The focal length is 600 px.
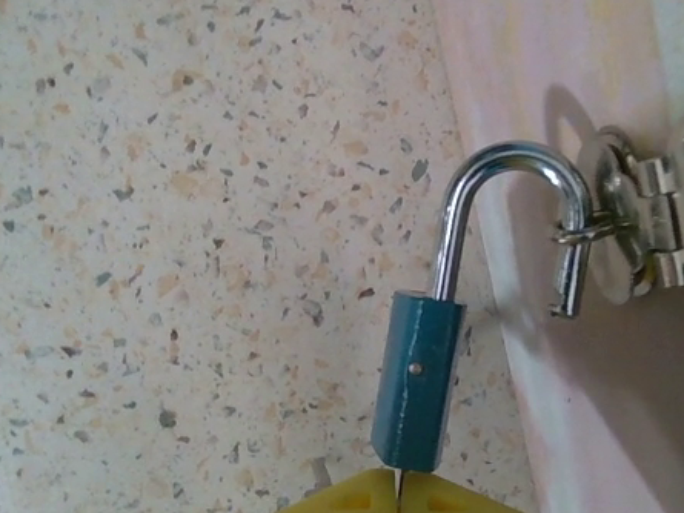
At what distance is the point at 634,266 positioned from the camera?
0.075 m

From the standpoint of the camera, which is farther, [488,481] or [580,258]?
[488,481]

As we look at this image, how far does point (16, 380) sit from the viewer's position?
0.119 meters

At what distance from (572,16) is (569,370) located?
62mm

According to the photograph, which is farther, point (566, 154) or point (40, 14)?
point (40, 14)

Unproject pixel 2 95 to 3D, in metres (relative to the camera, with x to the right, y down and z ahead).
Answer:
(-0.063, -0.030, 0.118)

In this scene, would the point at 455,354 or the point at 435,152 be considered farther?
the point at 435,152

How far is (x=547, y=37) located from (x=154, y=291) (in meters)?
0.086

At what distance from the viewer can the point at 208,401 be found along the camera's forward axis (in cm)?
12.5

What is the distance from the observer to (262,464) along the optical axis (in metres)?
0.128

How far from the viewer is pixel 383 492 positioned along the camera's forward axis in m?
0.081

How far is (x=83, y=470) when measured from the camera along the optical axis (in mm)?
121

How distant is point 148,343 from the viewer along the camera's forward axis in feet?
0.404

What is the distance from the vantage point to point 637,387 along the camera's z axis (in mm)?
88

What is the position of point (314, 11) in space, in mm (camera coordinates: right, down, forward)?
(-6, -51, 128)

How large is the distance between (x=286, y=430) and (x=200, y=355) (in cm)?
2.4
